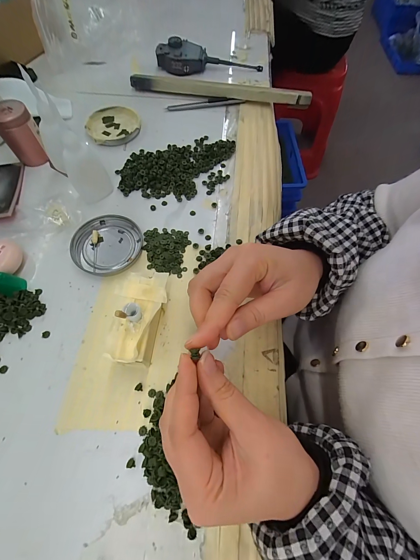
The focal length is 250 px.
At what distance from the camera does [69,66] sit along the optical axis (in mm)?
461

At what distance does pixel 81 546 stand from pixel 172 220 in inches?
12.04

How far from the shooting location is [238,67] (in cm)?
47.2

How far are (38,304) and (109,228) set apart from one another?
0.114 m

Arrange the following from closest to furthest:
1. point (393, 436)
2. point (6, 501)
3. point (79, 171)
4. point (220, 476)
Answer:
point (220, 476)
point (393, 436)
point (6, 501)
point (79, 171)

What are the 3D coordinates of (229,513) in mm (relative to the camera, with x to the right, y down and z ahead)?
(11, 127, 138)

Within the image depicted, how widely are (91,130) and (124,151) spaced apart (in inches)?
2.71

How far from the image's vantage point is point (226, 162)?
365 mm

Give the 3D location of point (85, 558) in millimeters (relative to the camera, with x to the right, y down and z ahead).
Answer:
(-91, 204, 187)

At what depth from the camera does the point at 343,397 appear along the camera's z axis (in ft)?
0.761

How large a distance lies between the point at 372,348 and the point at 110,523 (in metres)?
0.248

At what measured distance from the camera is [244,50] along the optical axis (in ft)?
1.624

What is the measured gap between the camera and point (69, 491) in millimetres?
203

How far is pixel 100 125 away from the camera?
39.7cm

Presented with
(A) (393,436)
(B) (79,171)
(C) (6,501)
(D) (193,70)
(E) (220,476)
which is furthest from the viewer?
(D) (193,70)

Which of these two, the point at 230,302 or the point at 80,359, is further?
the point at 80,359

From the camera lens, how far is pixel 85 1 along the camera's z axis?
45.8 cm

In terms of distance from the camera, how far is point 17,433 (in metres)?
0.220

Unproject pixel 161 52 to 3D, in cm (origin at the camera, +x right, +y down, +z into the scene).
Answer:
(-8.5, -39.8, 44.6)

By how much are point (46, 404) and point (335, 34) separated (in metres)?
1.372

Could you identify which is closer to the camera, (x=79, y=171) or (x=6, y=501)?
(x=6, y=501)

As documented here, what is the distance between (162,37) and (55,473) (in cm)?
119.3

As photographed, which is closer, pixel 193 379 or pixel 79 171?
pixel 193 379
